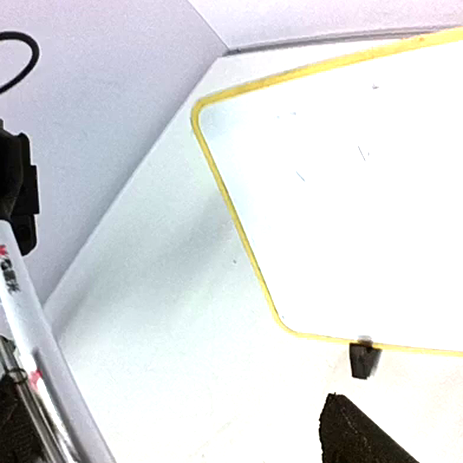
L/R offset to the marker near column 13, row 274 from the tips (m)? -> Left 0.044 m.
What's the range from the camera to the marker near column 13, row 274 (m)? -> 0.099 m.
